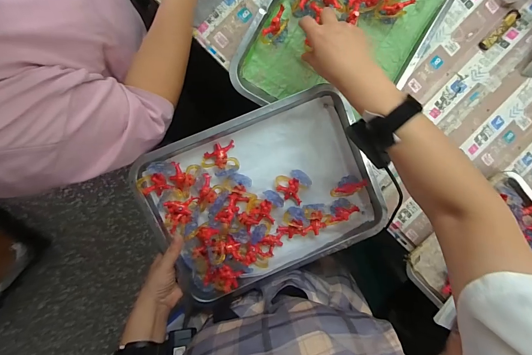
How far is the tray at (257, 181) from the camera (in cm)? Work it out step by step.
Endpoints: (160, 236), (361, 153)
Actual size ~ 34.5 cm
Apparent size = sqrt((361 - 160)**2 + (236 - 153)**2) = 217 px
Focal length ~ 300 px
Depth = focal length * actual size / apparent size = 300 * 34.5 / 217 = 47.7 cm
